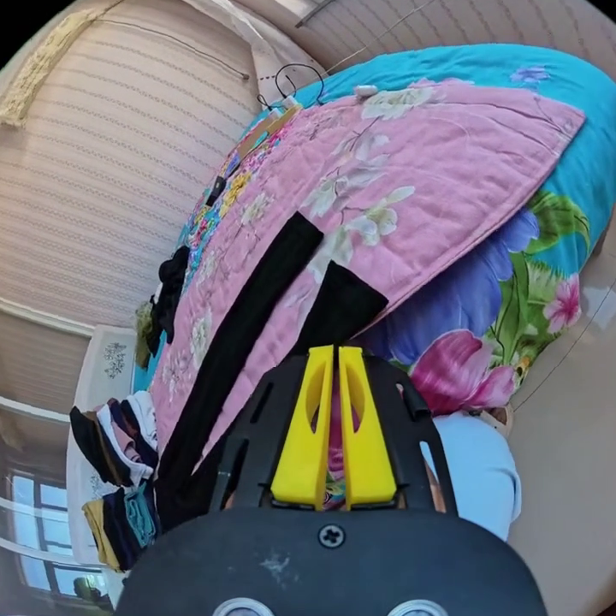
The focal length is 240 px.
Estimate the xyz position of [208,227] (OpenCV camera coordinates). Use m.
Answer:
(-0.421, -0.347, 0.957)

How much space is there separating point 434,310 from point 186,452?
1.881ft

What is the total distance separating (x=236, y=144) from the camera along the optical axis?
148.0cm

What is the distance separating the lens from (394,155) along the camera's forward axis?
0.27 m

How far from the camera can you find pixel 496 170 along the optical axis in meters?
0.16

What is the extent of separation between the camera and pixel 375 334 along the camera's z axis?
216mm

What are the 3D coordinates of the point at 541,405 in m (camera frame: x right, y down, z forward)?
(0.557, 0.210, 0.360)

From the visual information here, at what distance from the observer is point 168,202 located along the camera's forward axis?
1527mm

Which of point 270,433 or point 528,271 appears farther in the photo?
point 528,271

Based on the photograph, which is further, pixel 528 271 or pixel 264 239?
pixel 264 239

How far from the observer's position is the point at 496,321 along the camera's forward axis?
16.1 centimetres

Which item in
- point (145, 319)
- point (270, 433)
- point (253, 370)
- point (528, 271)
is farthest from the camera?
point (145, 319)

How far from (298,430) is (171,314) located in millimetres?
998

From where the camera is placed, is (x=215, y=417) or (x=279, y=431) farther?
(x=215, y=417)

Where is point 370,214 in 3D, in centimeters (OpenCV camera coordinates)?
(6.8, -10.9, 26.1)

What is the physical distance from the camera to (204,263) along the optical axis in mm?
747

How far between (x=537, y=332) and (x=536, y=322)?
0.036 ft

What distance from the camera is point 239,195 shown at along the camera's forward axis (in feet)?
2.53

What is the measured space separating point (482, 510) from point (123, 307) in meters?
2.41

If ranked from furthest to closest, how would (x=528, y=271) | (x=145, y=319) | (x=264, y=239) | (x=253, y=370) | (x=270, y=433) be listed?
1. (x=145, y=319)
2. (x=264, y=239)
3. (x=253, y=370)
4. (x=528, y=271)
5. (x=270, y=433)

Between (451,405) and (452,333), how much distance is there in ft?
0.23

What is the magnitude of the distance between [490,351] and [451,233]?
0.11 metres

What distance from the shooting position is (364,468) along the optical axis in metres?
0.06
